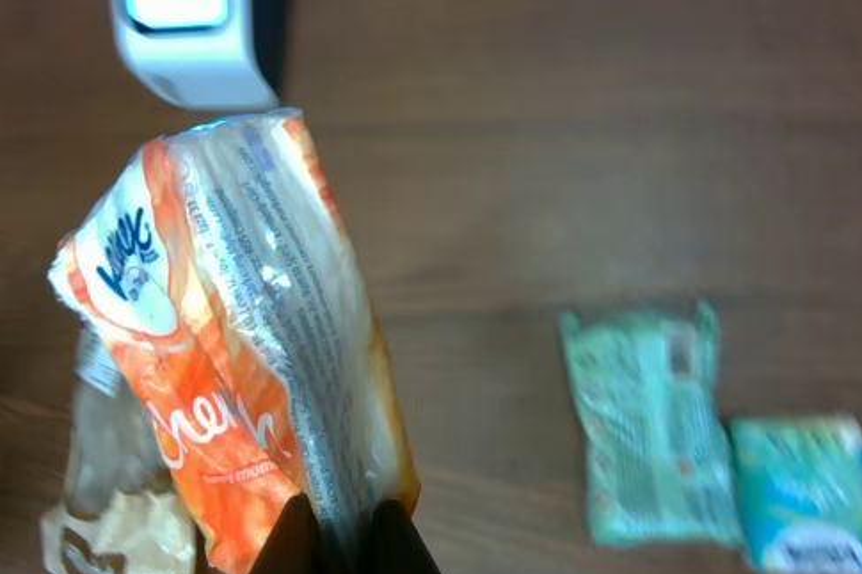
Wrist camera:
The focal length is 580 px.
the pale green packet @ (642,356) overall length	11.8 cm
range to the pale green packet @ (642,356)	30.1 cm
